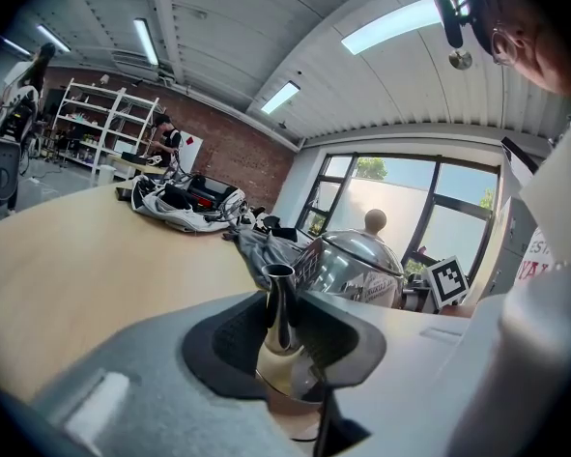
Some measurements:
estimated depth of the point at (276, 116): 3088 millimeters
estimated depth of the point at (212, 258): 344 millimeters
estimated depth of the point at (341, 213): 2913 millimeters
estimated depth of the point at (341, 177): 3091 millimeters
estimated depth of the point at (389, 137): 1938 millimeters
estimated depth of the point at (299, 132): 3624 millimeters
